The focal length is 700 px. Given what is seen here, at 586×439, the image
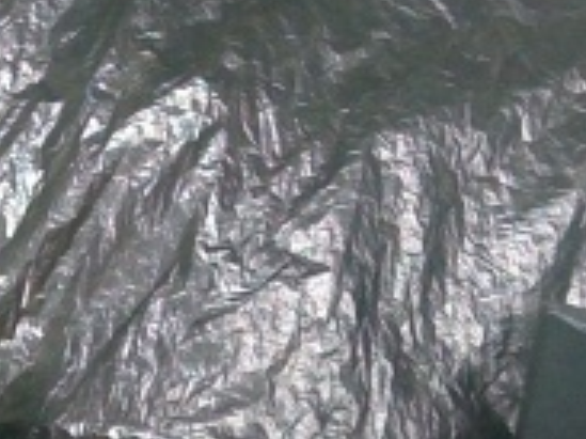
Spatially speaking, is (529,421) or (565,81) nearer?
(529,421)

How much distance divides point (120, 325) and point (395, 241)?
0.06 metres

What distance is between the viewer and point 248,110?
0.16 metres

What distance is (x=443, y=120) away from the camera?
16.4 centimetres

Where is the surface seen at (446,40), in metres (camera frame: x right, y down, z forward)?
(0.036, -0.043, 0.180)

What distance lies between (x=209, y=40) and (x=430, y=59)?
0.172 feet

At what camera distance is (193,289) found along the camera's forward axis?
0.12m

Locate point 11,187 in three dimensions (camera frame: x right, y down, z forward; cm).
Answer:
(-5.8, -0.7, 13.6)

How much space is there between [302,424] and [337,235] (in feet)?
0.14

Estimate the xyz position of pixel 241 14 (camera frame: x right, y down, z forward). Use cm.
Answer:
(-1.3, -5.0, 17.5)

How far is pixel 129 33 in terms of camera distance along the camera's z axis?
164mm

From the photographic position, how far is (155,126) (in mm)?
149

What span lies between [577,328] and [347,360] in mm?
43

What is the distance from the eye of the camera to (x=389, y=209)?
0.482 feet

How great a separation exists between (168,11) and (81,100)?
0.04m

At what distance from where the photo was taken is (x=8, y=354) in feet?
0.32

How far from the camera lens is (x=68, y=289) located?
0.12 meters

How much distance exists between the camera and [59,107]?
0.488 ft

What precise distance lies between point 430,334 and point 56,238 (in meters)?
0.07

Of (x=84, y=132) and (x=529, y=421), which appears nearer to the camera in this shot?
(x=529, y=421)
